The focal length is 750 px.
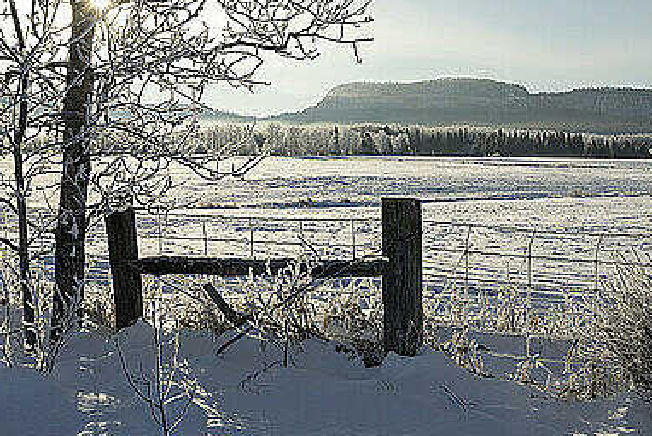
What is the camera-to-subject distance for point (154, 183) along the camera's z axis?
17.3ft

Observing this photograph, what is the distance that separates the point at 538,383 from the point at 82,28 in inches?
152

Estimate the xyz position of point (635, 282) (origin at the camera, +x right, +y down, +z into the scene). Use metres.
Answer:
(1.86, 0.39, 4.60)

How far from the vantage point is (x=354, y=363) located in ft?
17.0

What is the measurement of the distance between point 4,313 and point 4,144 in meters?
2.23

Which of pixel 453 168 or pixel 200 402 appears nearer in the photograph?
pixel 200 402

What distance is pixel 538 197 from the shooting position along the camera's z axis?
89.1 feet

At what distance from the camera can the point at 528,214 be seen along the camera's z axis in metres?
21.3

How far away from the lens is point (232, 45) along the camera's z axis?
5267 millimetres

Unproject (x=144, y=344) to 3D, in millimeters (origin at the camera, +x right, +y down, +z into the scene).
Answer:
(-1339, 927, 5537)

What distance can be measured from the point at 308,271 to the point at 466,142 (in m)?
66.5

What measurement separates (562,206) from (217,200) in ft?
36.7

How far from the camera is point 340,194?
90.4ft

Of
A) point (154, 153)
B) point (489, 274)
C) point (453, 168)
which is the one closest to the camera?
point (154, 153)

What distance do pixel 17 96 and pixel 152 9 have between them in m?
1.12

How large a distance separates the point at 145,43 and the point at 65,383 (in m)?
2.17

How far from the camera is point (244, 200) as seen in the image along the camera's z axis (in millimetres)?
24913

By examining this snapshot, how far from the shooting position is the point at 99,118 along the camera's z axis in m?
4.84

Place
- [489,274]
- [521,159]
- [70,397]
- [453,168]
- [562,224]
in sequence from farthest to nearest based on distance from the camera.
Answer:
1. [521,159]
2. [453,168]
3. [562,224]
4. [489,274]
5. [70,397]

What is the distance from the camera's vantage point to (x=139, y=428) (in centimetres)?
380

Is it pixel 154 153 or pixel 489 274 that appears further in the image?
pixel 489 274

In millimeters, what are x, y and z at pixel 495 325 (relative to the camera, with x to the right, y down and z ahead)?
(1583, 999, 7138)
